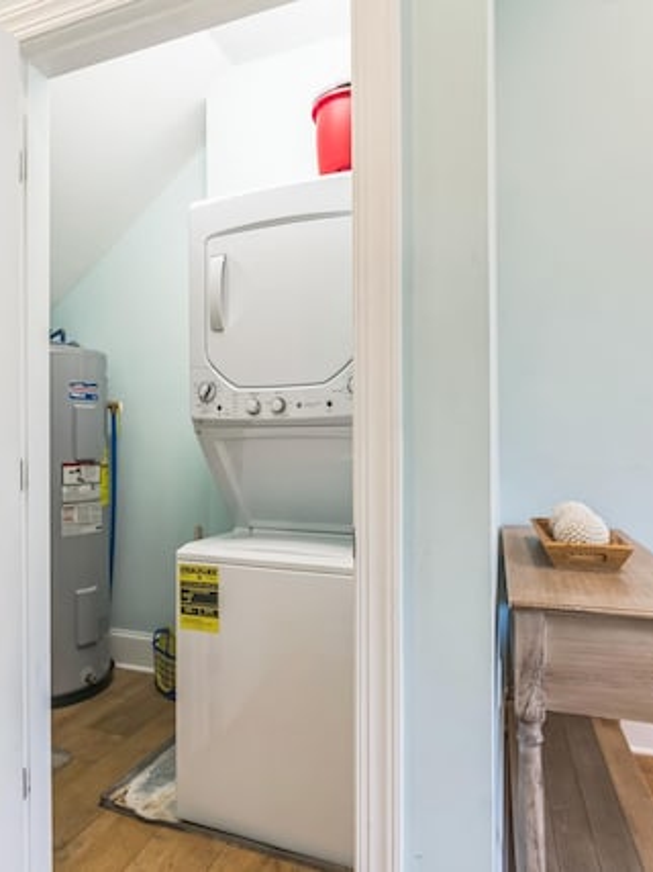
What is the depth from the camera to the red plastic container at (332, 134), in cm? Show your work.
Edges: (331, 88), (333, 174)
Actual size across the line of sight ≈ 26.0 cm
Size in pixels = √((333 − 331)² + (174 − 88)²) = 86 px
Focal length ≈ 560 px
Depth = focal length × actual size / size in pixels = 560 × 26.0 / 86 = 169.3 cm
